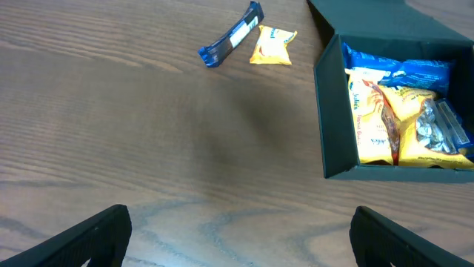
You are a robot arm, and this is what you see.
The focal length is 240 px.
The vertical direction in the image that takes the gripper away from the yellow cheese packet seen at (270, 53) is down.
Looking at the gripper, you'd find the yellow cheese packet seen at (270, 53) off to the right in this shot.
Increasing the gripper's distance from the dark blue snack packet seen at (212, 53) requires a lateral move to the right.
